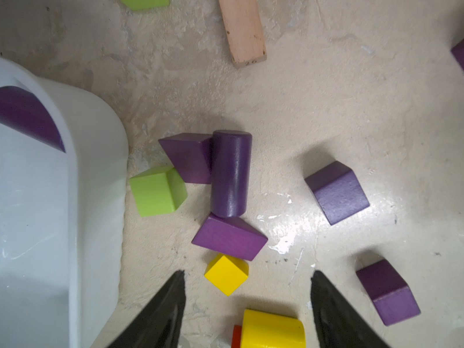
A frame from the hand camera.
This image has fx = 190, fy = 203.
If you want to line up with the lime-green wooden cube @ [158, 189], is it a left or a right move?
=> From what I can see, left.
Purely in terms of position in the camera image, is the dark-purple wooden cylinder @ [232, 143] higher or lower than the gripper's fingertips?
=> In the camera image, the dark-purple wooden cylinder @ [232, 143] appears higher than the gripper's fingertips.
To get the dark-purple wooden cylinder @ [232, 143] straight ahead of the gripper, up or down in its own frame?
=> Move the gripper up.
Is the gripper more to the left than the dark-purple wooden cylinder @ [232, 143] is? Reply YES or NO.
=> NO.
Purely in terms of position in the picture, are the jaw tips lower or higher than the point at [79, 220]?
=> The jaw tips are lower in the picture.
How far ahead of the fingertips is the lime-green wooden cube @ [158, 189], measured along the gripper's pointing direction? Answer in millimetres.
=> Around 62mm forward.
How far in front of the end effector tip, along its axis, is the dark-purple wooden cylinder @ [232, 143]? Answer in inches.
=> Approximately 2.6in.
